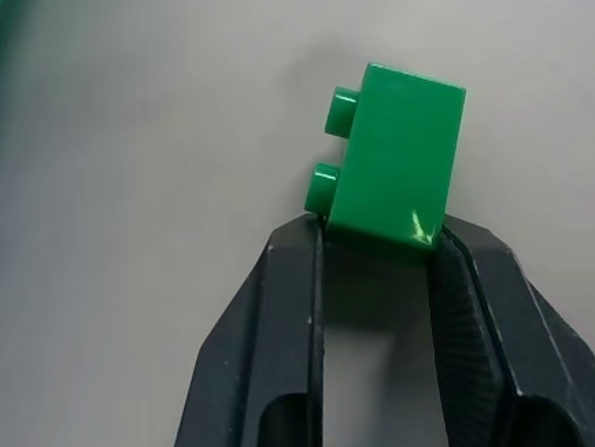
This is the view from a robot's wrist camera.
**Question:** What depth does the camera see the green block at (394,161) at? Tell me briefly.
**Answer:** In camera coordinates, the green block at (394,161) has a depth of 3.5 inches.

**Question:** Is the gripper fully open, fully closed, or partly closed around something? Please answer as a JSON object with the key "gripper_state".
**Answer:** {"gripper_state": "partly closed around something"}

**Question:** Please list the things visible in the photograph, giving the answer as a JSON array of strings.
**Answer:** ["green toy block with two visible studs", "two black gripper jaws", "plain light grey surface", "blurred green area at the upper left edge"]

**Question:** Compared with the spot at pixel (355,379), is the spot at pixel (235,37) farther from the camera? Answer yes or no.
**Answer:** Yes.

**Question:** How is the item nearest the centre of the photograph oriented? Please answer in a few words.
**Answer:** On its side, projections facing left

